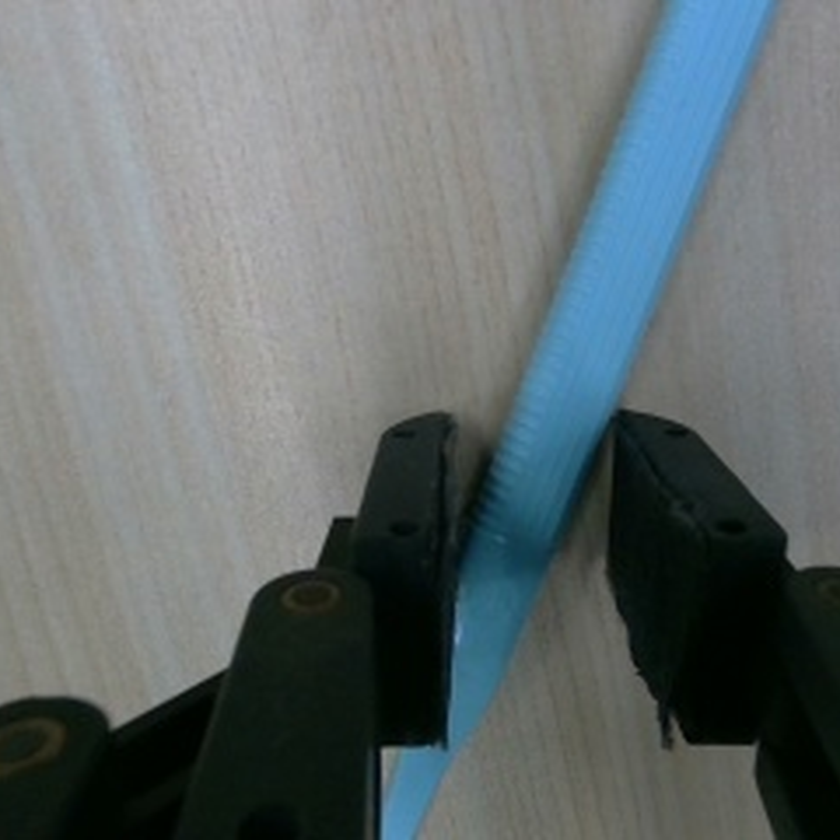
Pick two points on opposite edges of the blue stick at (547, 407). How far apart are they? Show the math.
True size ≈ 1.3 cm
Endpoints: (515, 395), (603, 429)
Apparent size = √((603 − 515)² + (429 − 395)²) = 94 px
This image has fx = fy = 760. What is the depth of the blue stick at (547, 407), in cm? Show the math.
Distance from the camera = focal length × true size ÷ apparent size = 760 × 1.3 ÷ 94 = 10.5 cm
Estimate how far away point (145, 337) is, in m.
0.103
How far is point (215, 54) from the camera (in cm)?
9.5
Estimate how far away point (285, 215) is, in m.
0.100
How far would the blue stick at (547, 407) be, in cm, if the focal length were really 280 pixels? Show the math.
Distance from the camera = focal length × true size ÷ apparent size = 280 × 1.3 ÷ 94 = 3.9 cm
